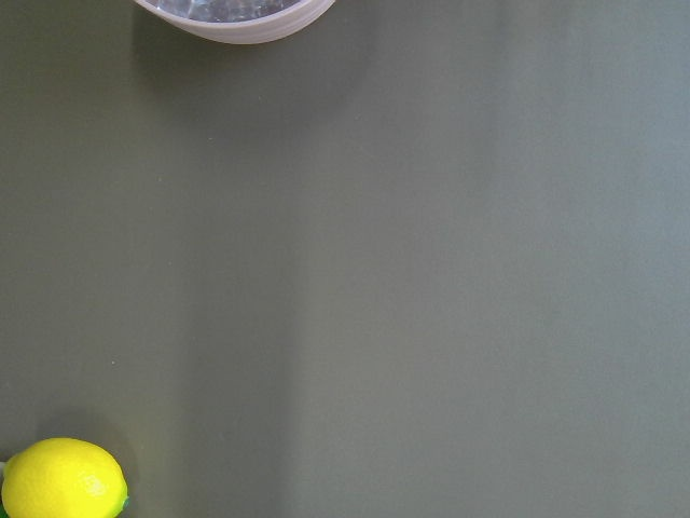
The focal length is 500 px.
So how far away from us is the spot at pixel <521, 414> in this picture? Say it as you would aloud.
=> Forty centimetres
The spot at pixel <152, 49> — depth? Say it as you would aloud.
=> Forty-two centimetres
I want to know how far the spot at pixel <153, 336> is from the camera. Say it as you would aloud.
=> Forty-one centimetres
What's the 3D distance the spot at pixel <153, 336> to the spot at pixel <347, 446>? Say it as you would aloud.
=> Eighteen centimetres
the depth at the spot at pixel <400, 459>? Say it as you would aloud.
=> Forty centimetres
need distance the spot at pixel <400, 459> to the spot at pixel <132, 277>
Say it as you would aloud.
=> Twenty-seven centimetres
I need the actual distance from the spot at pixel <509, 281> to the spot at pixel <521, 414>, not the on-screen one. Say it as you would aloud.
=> Eleven centimetres
